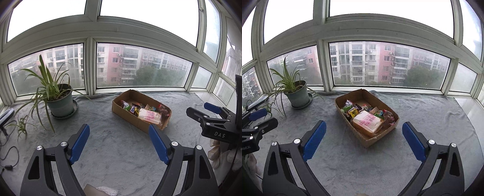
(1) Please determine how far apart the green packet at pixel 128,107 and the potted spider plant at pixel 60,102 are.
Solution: About 29 centimetres
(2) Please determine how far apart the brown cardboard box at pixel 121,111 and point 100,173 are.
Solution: About 27 centimetres
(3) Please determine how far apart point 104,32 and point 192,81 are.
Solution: About 87 centimetres
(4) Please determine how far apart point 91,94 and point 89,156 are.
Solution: About 35 centimetres
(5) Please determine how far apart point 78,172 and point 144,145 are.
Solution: About 26 centimetres
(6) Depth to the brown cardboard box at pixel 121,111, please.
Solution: About 41 centimetres
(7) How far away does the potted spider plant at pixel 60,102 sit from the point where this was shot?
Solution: About 32 centimetres
